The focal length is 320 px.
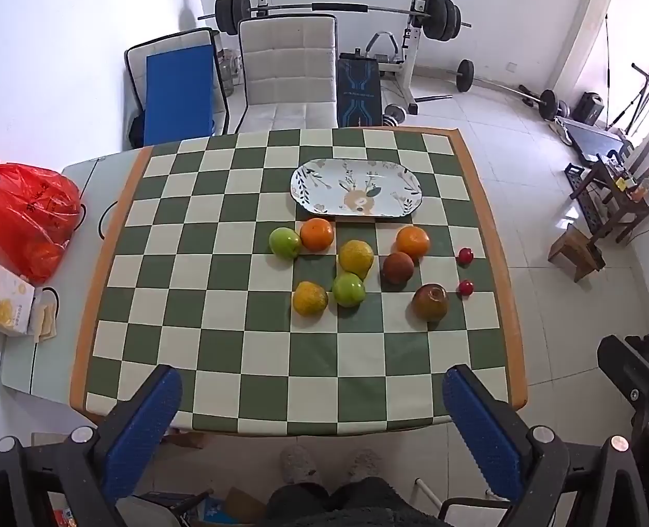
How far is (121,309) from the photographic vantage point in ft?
1.723

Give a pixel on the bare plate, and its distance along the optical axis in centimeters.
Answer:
(308, 192), 64.9 centimeters

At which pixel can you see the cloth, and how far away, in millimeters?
(226, 316), 529 millimeters

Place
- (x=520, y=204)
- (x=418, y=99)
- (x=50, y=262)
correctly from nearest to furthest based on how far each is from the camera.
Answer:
(x=50, y=262) < (x=520, y=204) < (x=418, y=99)

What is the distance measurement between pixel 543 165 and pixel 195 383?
7.912ft

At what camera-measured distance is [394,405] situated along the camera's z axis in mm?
467

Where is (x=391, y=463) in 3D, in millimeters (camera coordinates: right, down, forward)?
(256, 736, 990)

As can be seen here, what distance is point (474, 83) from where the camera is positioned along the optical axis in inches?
88.21

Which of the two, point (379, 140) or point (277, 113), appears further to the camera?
point (277, 113)

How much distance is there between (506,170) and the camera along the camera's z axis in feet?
5.690

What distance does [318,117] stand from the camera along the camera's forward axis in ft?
4.049

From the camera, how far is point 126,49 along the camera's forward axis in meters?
0.933

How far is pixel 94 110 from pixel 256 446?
54.72 inches

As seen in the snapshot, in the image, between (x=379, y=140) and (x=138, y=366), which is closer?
(x=138, y=366)

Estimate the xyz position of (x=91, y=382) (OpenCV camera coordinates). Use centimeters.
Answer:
(-44.0, 22.4, 45.3)

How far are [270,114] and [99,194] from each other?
0.823 meters

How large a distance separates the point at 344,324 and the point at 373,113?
5.009 ft

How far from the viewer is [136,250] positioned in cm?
58.7

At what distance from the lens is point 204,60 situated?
0.996 meters
